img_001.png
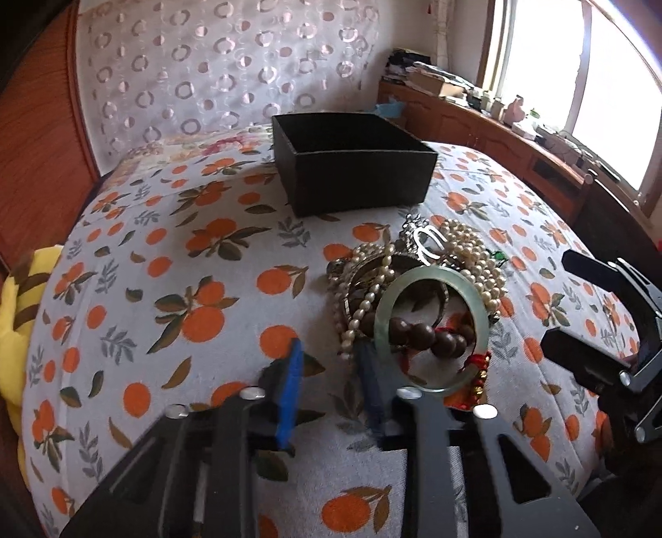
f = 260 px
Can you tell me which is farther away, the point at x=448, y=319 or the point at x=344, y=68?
the point at x=344, y=68
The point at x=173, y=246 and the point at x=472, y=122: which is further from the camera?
the point at x=472, y=122
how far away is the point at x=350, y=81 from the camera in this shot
about 1611 mm
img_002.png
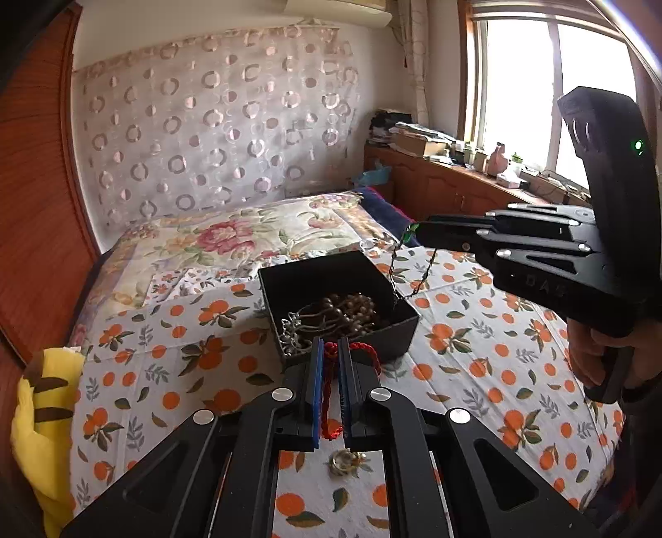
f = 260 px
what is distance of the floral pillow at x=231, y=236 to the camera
about 1037 mm
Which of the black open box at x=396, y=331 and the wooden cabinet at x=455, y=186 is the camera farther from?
the wooden cabinet
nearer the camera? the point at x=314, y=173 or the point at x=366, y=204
the point at x=366, y=204
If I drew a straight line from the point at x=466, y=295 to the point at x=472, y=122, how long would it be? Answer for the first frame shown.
about 1573 mm
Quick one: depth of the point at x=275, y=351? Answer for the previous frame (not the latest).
about 130 mm
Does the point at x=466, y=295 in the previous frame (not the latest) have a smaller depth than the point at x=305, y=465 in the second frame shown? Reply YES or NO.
YES
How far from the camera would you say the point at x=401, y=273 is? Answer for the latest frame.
about 372 mm
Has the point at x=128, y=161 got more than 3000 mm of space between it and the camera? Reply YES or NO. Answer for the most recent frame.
NO
